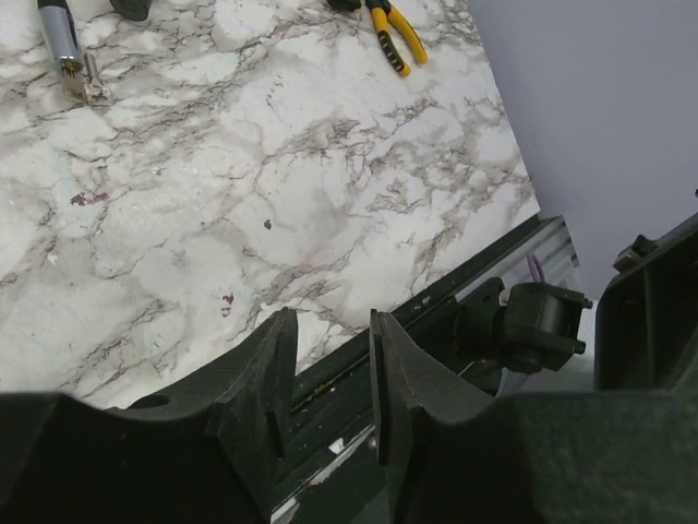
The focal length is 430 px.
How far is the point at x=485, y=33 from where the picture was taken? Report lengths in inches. Approximately 25.9 in.
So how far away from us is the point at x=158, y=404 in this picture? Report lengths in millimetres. Approximately 70 mm.
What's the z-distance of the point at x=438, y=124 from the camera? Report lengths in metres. Approximately 0.562 m.
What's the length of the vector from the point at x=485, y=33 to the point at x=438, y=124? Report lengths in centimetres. Approximately 22.0 cm.
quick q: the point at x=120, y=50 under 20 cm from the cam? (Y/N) N.
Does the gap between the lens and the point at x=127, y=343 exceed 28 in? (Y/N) N.
